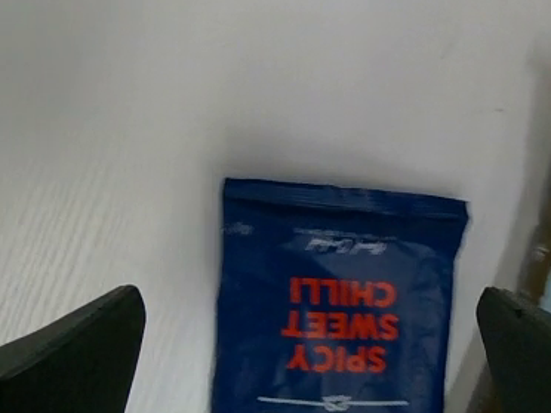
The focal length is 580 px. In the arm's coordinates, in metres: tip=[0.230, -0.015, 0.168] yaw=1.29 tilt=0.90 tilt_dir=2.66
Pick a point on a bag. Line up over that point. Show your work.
Bag: at (335, 298)
Going straight down, the gripper lands at: (247, 271)
Gap right in the image ≈ 0.043 m
Gap up in the image ≈ -0.013 m
Image right, in the arm's axes = (cos(yaw), sin(yaw)) = (cos(1.29), sin(1.29)) = (0.277, 0.961)
Image up, in the arm's axes = (-sin(yaw), cos(yaw)) = (-0.961, 0.277)
Move = gap right × image right + gap up × image up = 0.043 × (0.277, 0.961) + (-0.013) × (-0.961, 0.277) = (0.024, 0.038) m
Goal = tip + move = (0.230, -0.015) + (0.024, 0.038) = (0.254, 0.023) m
Distance to move = √(0.024² + 0.038²) = 0.045 m
Lined up to begin with (within 0.02 m)? 0.045 ≥ 0.02, so no
